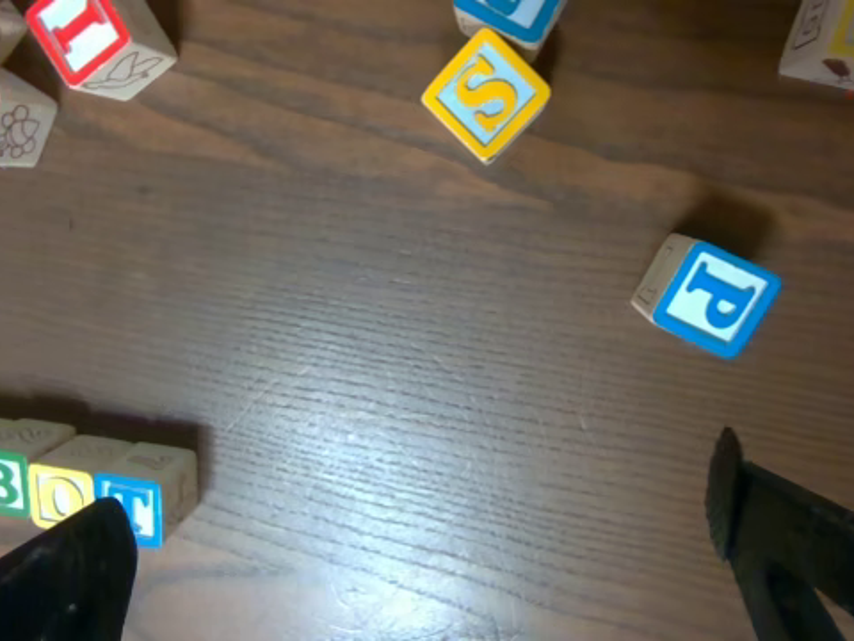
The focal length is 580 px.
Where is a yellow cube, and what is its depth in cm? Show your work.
Pixel: (488, 95)
Edges: (451, 130), (522, 59)
Size in the image = sqrt((522 - 451)^2 + (130 - 59)^2) = 100 px
Physical size ≈ 3.0 cm
Depth = focal length * physical size / size in the image = 580 * 3.0 / 100 = 17.4 cm
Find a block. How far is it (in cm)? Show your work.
Pixel: (705, 294)
Edges: (683, 339), (726, 253)
Size in the image = sqrt((726 - 683)^2 + (339 - 253)^2) = 96 px
Physical size ≈ 2.9 cm
Depth = focal length * physical size / size in the image = 580 * 2.9 / 96 = 17.5 cm
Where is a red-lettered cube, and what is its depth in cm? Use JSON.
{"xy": [100, 36], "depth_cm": 19.1}
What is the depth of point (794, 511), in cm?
7.5
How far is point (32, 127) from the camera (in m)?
0.23
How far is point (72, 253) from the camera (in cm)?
24.5
